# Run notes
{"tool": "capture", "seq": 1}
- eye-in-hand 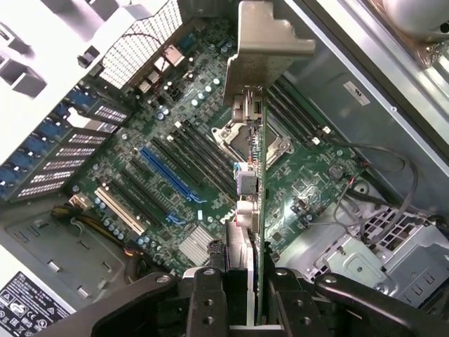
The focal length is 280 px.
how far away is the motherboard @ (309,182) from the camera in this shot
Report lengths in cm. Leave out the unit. 39.1
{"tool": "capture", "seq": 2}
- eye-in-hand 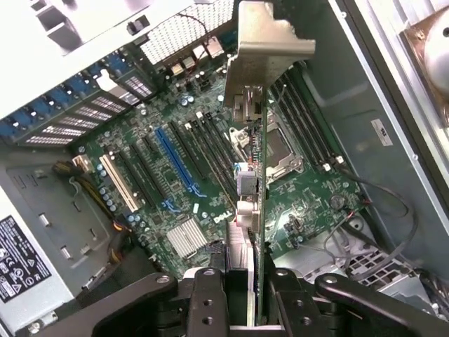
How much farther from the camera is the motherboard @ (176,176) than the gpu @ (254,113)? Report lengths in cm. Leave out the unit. 26.1
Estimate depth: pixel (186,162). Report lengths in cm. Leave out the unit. 38.4
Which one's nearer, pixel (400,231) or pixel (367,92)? pixel (367,92)
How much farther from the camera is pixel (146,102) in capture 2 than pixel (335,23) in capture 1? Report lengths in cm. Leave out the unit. 14.7
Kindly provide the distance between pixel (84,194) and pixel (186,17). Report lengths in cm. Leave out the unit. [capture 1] 27.0
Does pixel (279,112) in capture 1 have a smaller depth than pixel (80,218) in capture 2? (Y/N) N
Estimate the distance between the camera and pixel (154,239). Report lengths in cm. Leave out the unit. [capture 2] 39.0
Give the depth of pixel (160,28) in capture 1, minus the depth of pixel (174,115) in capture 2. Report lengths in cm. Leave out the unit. -7.6
